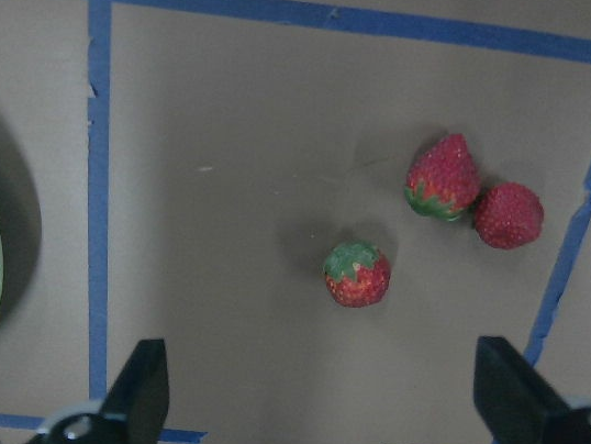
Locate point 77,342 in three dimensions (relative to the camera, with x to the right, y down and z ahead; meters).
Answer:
(-0.118, 0.065, 0.273)

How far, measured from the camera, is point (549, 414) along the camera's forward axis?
0.351 feet

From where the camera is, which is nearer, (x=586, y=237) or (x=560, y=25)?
(x=560, y=25)

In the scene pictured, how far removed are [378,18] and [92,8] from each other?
12.2cm

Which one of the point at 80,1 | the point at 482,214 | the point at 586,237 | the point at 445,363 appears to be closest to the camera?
the point at 80,1

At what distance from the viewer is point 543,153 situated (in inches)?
9.75

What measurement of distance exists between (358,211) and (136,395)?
0.161 metres

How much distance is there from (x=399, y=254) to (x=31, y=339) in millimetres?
200

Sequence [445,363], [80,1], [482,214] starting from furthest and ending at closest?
[445,363], [482,214], [80,1]

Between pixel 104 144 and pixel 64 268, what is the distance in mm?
70

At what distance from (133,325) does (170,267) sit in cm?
4.1

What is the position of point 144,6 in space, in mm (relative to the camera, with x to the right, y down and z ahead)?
(-64, -92, 218)

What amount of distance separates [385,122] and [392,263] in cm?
7.2

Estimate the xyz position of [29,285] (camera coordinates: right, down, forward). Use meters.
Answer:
(-0.137, 0.033, 0.260)

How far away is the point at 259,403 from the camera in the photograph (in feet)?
0.957

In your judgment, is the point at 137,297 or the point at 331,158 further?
the point at 137,297

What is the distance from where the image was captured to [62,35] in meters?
0.220

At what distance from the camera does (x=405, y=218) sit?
25.7cm

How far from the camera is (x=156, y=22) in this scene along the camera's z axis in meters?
0.220

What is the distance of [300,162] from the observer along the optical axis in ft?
0.800

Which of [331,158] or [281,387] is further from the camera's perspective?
[281,387]

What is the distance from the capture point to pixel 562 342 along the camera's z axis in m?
0.285

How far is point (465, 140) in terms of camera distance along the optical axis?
0.244 m
